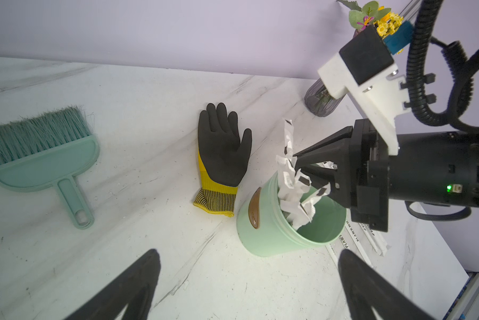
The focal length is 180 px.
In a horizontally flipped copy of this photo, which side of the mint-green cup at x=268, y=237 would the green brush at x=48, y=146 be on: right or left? Right
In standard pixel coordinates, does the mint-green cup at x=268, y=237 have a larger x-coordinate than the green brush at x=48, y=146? Yes
